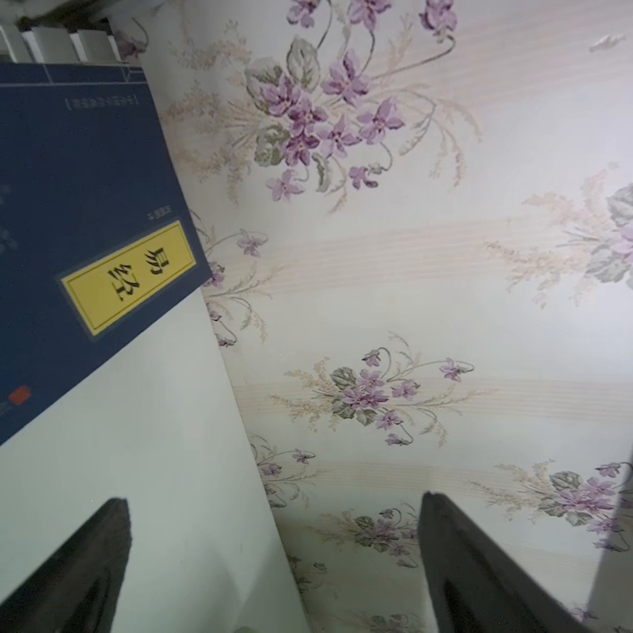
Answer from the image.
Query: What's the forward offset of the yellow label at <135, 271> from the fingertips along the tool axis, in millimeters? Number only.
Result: 136
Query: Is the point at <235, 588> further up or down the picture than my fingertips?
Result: down
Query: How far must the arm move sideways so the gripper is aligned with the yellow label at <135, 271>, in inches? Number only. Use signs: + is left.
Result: 3.3
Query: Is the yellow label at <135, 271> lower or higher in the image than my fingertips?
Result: higher
